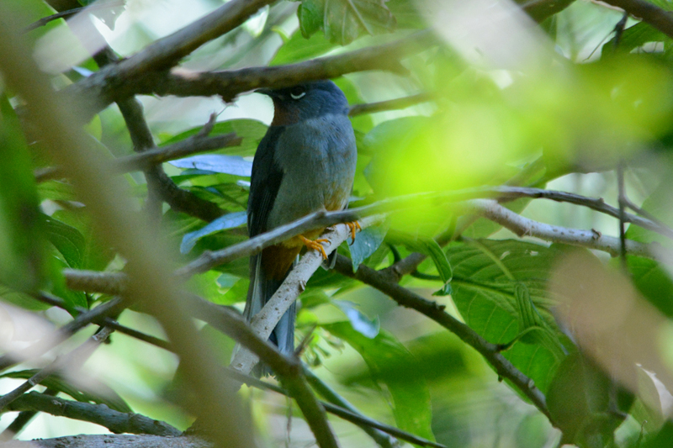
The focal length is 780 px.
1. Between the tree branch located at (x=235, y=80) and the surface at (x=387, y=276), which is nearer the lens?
tree branch located at (x=235, y=80)
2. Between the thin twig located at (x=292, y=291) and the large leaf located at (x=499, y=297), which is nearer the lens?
thin twig
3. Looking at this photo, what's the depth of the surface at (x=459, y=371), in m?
0.26
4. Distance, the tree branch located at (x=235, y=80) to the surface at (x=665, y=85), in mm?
262
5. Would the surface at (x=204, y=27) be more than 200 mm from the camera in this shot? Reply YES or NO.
YES
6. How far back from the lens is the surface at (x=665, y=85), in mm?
292
